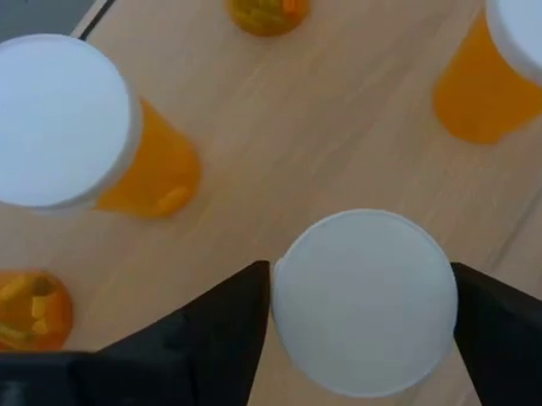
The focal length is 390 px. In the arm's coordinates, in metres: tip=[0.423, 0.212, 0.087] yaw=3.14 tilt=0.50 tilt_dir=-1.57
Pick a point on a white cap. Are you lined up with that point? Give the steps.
White cap: at (365, 305)
Spot straight below the gripper: (365, 283)
Offset right in the image: about -0.002 m
Offset up in the image: about -0.005 m
Image right, in the arm's axes = (cos(yaw), sin(yaw)) = (cos(3.14), sin(3.14)) = (-1.000, 0.002)
Image up, in the arm's axes = (-sin(yaw), cos(yaw)) = (-0.002, -1.000)
Move = offset right * image right + offset up * image up = -0.002 * (-1.000, 0.002) + (-0.005) * (-0.002, -1.000) = (0.002, 0.005) m
New position = tip + move = (0.423, 0.212) + (0.002, 0.005) = (0.425, 0.217) m
Distance to move = sqrt(0.002^2 + 0.005^2) = 0.005 m
Lined up (within 0.02 m)? 0.005 < 0.02, so yes
